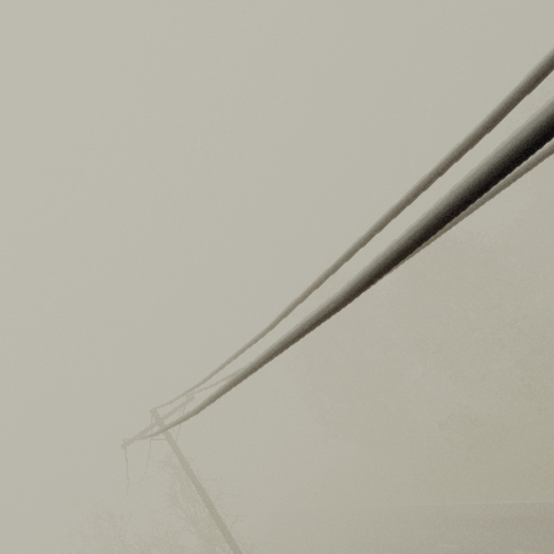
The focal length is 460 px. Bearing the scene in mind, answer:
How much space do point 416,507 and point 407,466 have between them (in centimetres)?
919

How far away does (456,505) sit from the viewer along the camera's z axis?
28.3 m

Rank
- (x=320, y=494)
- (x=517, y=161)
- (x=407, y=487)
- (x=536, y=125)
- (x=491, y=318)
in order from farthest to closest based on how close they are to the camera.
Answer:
(x=320, y=494) → (x=491, y=318) → (x=407, y=487) → (x=517, y=161) → (x=536, y=125)

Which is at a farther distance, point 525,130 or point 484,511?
point 484,511

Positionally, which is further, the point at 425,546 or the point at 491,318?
the point at 491,318

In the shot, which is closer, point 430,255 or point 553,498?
point 553,498

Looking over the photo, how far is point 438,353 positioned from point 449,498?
9.97 m

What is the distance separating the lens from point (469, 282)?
3450 centimetres

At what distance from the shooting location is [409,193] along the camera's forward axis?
326 cm

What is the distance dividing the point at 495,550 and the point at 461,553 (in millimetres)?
1968

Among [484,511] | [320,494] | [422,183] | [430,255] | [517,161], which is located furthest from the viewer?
[320,494]

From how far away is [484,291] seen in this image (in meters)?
35.0

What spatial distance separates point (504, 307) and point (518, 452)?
1069 centimetres

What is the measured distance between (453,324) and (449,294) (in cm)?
323

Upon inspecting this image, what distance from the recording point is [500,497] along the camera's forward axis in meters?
26.5

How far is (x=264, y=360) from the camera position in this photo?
3.23 m

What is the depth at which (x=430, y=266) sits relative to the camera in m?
34.1

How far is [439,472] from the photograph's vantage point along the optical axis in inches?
1355

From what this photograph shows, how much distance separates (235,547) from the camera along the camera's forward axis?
15.6 meters
